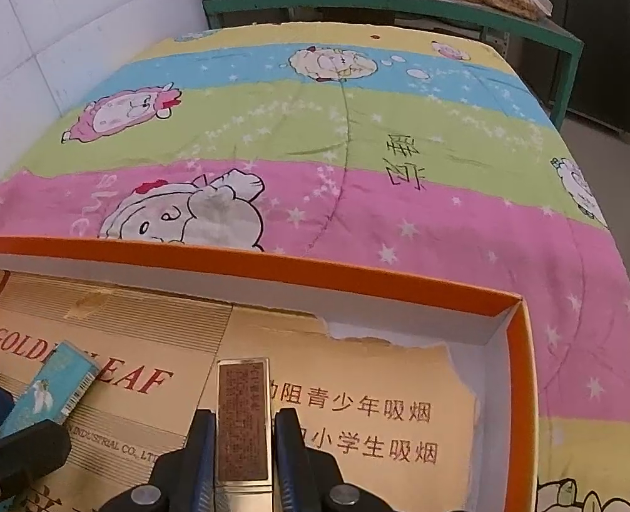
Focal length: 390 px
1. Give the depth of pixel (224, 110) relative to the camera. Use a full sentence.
The distance between the lens and pixel (224, 110) is 11.4 inches.
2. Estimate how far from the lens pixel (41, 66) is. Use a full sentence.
The distance between the lens and pixel (41, 66) is 12.3 inches.
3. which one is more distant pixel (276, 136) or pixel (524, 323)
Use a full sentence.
For pixel (276, 136) versus pixel (524, 323), the deeper object is pixel (276, 136).
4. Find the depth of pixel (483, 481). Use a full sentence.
From the viewpoint of this photo, pixel (483, 481) is 4.2 inches away.
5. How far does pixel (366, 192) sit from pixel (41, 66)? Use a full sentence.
Pixel (366, 192) lies at a distance from pixel (41, 66) of about 15.2 inches.
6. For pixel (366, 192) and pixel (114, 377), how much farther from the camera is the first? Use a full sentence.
The front-to-back separation from pixel (114, 377) back to pixel (366, 192) is 3.0 inches.
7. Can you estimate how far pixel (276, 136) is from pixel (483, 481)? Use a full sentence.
The vector from pixel (483, 481) to pixel (276, 136) has a length of 9.2 inches.
